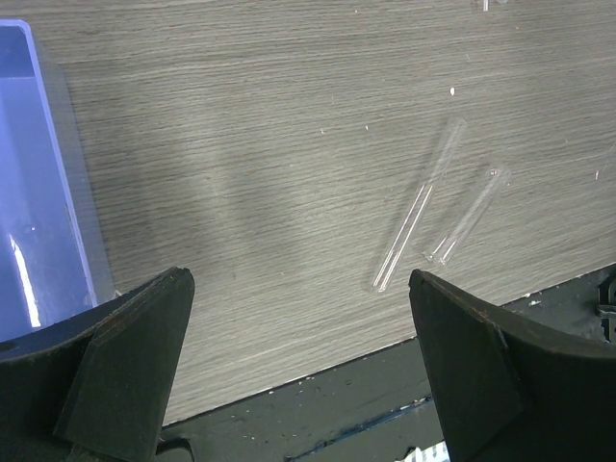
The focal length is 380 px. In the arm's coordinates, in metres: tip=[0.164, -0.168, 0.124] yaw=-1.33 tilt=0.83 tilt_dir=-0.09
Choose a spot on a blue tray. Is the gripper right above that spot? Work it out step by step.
Blue tray: at (54, 267)
Where the gripper would land: (245, 244)
Error right in the picture ≈ -0.112 m
Error up in the picture ≈ -0.008 m
Picture right, in the arm's axes = (cos(yaw), sin(yaw)) = (cos(-1.33), sin(-1.33)) = (0.238, -0.971)
Picture up, in the arm's axes = (-sin(yaw), cos(yaw)) = (0.971, 0.238)
Move = error right * picture right + error up * picture up = -0.112 * (0.238, -0.971) + (-0.008) * (0.971, 0.238) = (-0.034, 0.107) m
New position = tip + move = (0.164, -0.168) + (-0.034, 0.107) = (0.130, -0.061) m
Length of the move = sqrt((-0.034)^2 + 0.107^2) = 0.112 m
Lined up (within 0.02 m)? 0.112 >= 0.02, so no
